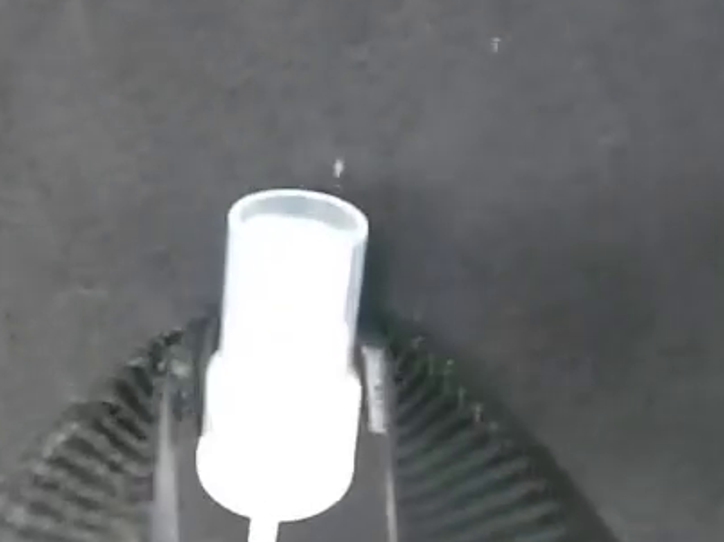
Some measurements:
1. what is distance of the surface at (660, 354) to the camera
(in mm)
About 123 millimetres.
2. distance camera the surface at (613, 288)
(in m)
About 0.117 metres.
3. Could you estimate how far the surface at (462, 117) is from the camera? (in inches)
About 4.1 inches.
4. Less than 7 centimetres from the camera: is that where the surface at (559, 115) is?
No.
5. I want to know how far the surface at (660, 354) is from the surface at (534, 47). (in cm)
About 5.1 centimetres.
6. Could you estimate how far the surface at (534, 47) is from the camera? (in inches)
About 3.9 inches.
